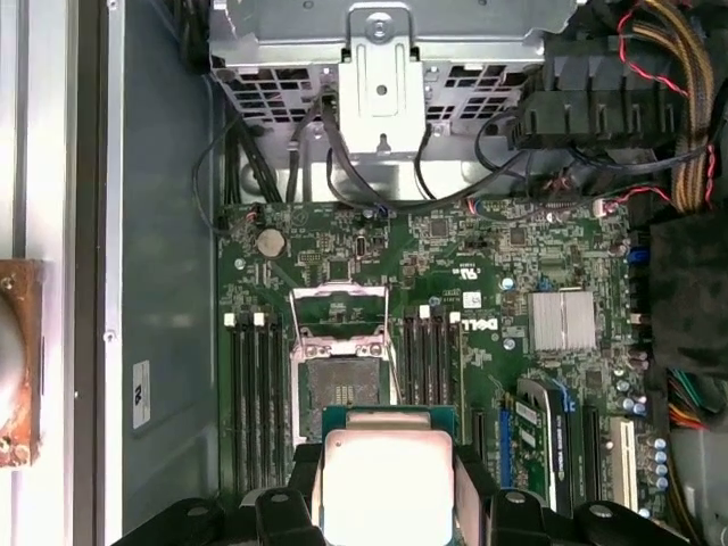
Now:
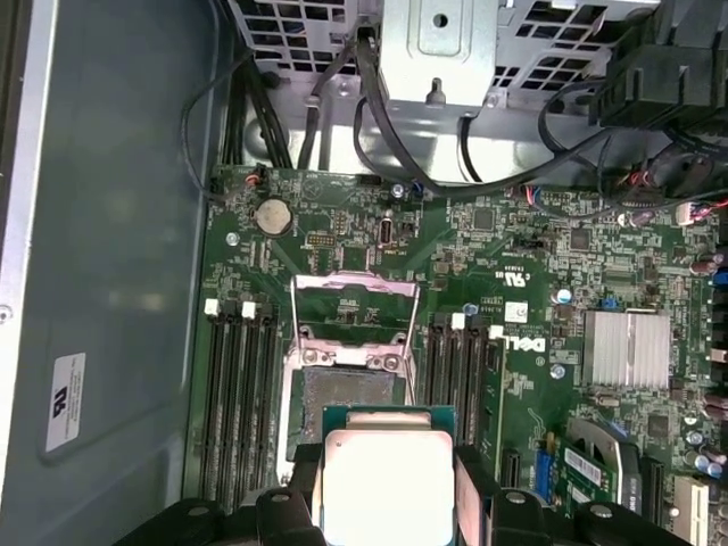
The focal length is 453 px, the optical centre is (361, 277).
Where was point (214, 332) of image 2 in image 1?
[232, 339]
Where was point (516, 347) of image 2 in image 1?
[475, 328]
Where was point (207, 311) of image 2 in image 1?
[226, 323]
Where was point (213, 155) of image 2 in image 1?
[217, 197]
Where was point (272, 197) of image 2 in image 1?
[268, 227]
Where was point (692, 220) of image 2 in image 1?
[605, 212]
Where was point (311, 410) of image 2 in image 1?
[316, 393]
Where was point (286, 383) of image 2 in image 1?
[293, 375]
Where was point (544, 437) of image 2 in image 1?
[503, 397]
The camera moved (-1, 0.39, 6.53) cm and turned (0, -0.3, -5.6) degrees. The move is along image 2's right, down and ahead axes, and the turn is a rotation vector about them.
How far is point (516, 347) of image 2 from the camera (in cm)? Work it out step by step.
Same point in image 1: (475, 328)
Lens distortion: small
With the camera's turn undone = (475, 328) rotated by (0, 0.3, 5.6) degrees = (472, 339)
Disparity in x = 472 − 516 = -44 px
Pixels from centre = 472 − 361 = 111 px
Depth = (focal length × move right − pixels from centre × move ahead) ÷ disparity = (453 × (-1) − 111 × 6.53) ÷ (-44) = (-453 − 724.83) ÷ (-44) = -1177.83 ÷ (-44) = 26.8 cm
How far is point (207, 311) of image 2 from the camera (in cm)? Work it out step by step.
Same point in image 1: (226, 323)
Lens distortion: small
With the camera's turn undone = (226, 323) rotated by (0, 0.3, 5.6) degrees = (225, 310)
Disparity in x = 225 − 207 = 18 px
Pixels from centre = 225 − 361 = -136 px
Depth = (focal length × move right − pixels from centre × move ahead) ÷ disparity = (453 × (-1) − (-136) × 6.53) ÷ 18 = (-453 − (-888.08)) ÷ 18 = 435.08 ÷ 18 = 24.2 cm
